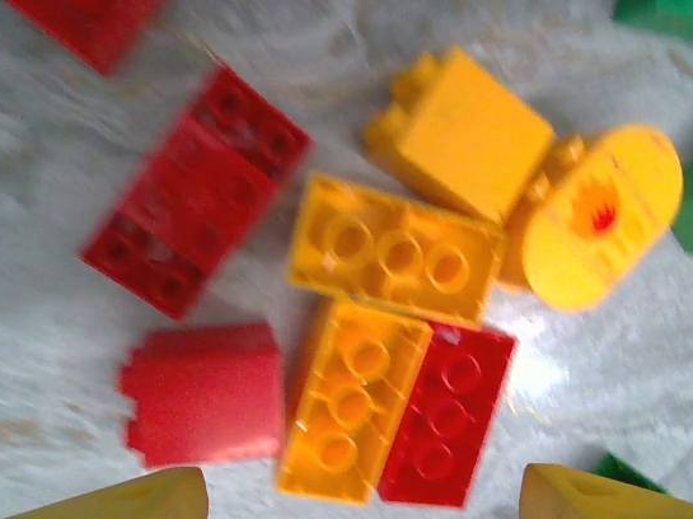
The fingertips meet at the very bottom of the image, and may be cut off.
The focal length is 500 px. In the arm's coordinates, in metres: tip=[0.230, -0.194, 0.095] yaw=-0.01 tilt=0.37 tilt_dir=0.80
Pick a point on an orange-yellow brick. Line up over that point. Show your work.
Orange-yellow brick: pixel (364, 352)
Going straight down, the gripper lands at: (309, 385)
Offset right in the image ≈ 0.017 m
Offset up in the image ≈ 0.008 m
Image right, in the arm's axes = (cos(yaw), sin(yaw)) = (cos(-0.01), sin(-0.01)) = (1.000, -0.010)
Image up, in the arm's axes = (-sin(yaw), cos(yaw)) = (0.010, 1.000)
Move = offset right × image right + offset up × image up = 0.017 × (1.000, -0.010) + 0.008 × (0.010, 1.000) = (0.017, 0.008) m
Goal = tip + move = (0.230, -0.194) + (0.017, 0.008) = (0.247, -0.186) m
Distance to move = √(0.017² + 0.008²) = 0.019 m
Lined up before the move (within 0.02 m)? 0.019 < 0.02, so yes
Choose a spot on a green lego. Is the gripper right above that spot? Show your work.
Green lego: pixel (612, 467)
Going straight down, the gripper lands at: (309, 385)
Offset right in the image ≈ 0.133 m
Offset up in the image ≈ -0.057 m
Image right, in the arm's axes = (cos(yaw), sin(yaw)) = (cos(-0.01), sin(-0.01)) = (1.000, -0.010)
Image up, in the arm's axes = (-sin(yaw), cos(yaw)) = (0.010, 1.000)
Move = offset right × image right + offset up × image up = 0.133 × (1.000, -0.010) + (-0.057) × (0.010, 1.000) = (0.132, -0.058) m
Goal = tip + move = (0.230, -0.194) + (0.132, -0.058) = (0.362, -0.252) m
Distance to move = √(0.132² + (-0.058)²) = 0.144 m
Lined up (within 0.02 m)? 0.144 ≥ 0.02, so no
